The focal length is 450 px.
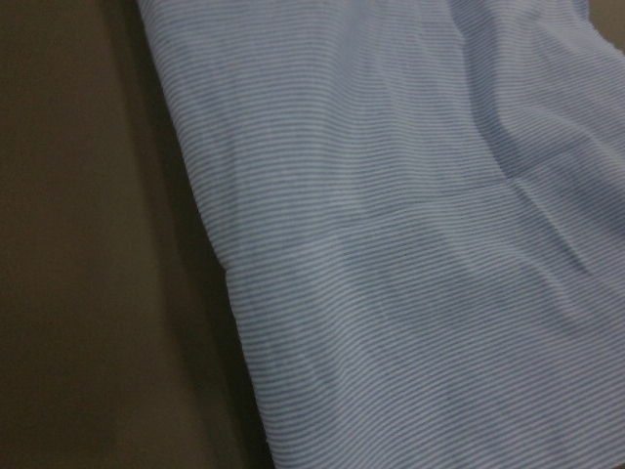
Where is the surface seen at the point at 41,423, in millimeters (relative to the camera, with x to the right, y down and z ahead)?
(-99, 68, 166)

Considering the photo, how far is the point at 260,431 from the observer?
0.653 ft

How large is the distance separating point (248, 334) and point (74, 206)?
0.288ft

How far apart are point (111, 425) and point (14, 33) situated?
0.164 metres

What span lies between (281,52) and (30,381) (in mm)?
168

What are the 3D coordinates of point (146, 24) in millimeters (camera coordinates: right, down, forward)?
(-75, -95, 204)

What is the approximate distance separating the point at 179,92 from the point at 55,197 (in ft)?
0.218

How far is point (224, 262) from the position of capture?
0.187 m

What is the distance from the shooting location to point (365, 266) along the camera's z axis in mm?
213

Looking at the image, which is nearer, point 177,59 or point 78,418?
point 78,418

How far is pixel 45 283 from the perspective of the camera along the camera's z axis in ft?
0.573

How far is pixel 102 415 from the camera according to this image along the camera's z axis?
174 mm

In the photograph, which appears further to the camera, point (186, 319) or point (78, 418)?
point (186, 319)

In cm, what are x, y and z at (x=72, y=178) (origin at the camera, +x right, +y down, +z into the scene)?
(-9.9, -2.4, 18.6)

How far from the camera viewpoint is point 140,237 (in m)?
0.193

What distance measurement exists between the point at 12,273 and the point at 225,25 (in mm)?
133

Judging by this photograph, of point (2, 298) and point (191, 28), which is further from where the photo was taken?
point (191, 28)

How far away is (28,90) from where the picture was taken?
18.5 centimetres

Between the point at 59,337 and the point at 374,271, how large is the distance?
134mm

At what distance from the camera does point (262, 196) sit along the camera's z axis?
0.185 m

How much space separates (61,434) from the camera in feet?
0.550
